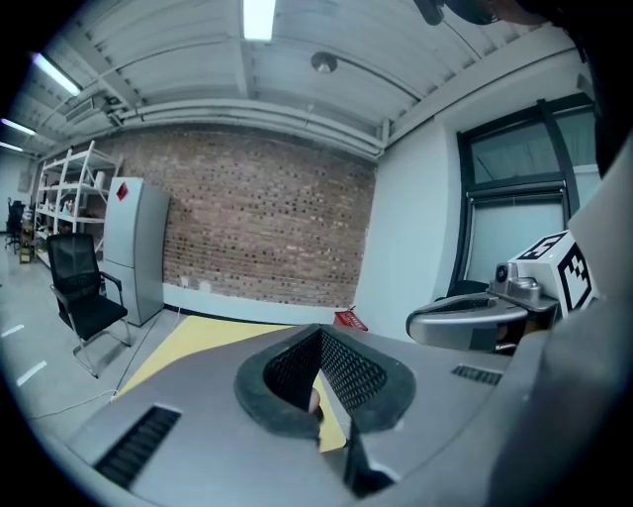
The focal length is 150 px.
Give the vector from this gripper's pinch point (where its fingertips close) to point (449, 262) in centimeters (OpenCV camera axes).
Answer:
(105.4, 3.8, 87.6)

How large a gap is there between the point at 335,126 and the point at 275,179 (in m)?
0.905

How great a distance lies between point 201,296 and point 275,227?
50.11 inches

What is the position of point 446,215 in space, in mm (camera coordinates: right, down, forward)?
(983, -280, 928)

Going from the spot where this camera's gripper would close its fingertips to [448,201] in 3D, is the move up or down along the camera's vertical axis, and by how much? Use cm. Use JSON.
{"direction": "up", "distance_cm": 44.9}

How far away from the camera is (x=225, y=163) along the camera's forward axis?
144.1 cm

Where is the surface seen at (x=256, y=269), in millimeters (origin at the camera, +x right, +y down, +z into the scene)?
(-737, 215, 1683)

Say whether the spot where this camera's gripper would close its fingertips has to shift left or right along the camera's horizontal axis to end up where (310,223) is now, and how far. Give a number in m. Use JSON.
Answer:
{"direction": "left", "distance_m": 0.116}

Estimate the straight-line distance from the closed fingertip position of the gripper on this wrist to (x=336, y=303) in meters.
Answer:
2.017

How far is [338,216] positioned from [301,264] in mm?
779

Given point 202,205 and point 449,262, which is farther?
point 202,205

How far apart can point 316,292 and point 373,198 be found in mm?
1522

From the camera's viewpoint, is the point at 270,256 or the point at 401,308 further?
the point at 270,256

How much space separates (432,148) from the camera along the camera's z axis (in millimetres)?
1034

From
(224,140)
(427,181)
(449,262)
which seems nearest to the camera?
(449,262)

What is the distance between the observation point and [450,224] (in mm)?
950

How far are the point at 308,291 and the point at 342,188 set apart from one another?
141.2 cm

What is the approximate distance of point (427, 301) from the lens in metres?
0.985

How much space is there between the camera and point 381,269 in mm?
1626

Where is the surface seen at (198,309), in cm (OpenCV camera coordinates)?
(-152.4, 73.1, 151.5)

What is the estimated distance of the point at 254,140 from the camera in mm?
1494

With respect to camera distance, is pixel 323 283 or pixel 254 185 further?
pixel 323 283

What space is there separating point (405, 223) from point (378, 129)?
1.340 m

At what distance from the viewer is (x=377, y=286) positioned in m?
1.640

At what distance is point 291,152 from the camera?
5.352ft

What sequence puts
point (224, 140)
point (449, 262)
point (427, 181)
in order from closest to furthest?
point (449, 262) < point (427, 181) < point (224, 140)

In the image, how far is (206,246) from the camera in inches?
58.84
